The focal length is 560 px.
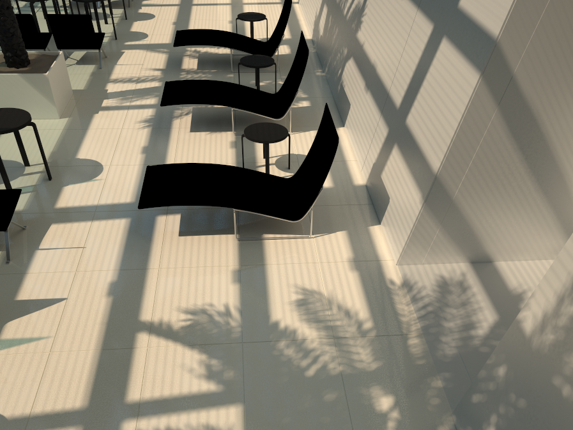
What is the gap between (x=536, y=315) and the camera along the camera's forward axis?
11.2 ft

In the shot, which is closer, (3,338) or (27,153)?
(3,338)

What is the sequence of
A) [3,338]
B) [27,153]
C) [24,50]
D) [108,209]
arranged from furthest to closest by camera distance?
[24,50] → [27,153] → [108,209] → [3,338]

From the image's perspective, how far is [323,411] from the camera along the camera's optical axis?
4.18 m

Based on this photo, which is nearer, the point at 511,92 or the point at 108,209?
the point at 511,92

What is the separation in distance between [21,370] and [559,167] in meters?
5.14

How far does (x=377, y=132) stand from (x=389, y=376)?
356cm

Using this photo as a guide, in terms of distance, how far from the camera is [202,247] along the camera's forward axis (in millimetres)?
6044

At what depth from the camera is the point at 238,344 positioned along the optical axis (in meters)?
4.80

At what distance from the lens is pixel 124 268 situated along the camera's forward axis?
5.71 meters

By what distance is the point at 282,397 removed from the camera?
4292 mm

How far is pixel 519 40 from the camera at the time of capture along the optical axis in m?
4.71

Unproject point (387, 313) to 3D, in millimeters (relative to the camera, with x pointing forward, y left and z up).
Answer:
(5173, -954, -920)

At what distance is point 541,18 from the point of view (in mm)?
4637

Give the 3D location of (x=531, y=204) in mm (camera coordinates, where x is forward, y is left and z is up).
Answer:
(5545, -2420, 98)

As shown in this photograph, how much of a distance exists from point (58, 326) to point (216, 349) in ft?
4.83

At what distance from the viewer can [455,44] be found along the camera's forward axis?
5433mm

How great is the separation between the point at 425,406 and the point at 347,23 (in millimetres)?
6985

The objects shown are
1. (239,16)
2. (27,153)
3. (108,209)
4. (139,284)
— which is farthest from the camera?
(239,16)

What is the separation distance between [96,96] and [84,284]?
489 centimetres

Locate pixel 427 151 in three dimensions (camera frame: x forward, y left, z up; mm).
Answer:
(5585, -1367, 600)

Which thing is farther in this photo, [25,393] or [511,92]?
[511,92]

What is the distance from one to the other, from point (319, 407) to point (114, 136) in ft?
18.2
